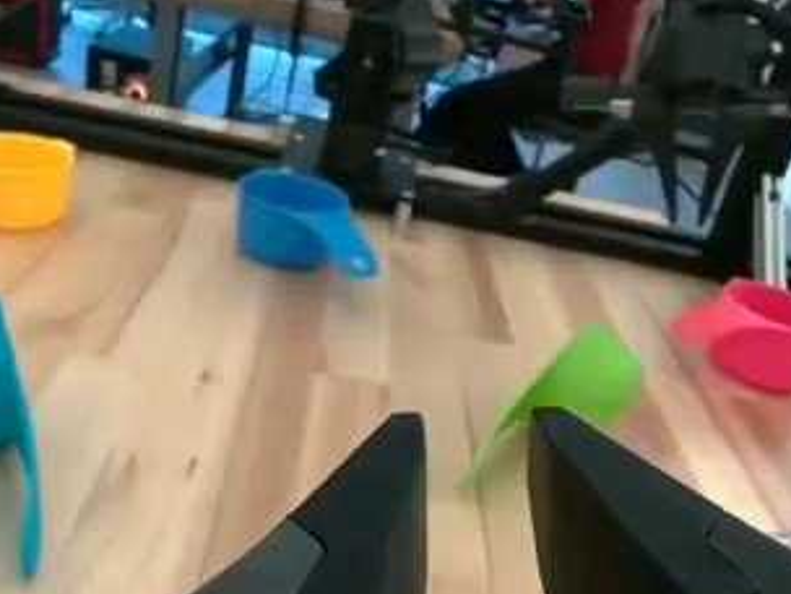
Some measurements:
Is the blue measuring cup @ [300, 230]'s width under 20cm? Yes.
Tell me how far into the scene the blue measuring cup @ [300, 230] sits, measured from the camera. Approximately 59.2cm.
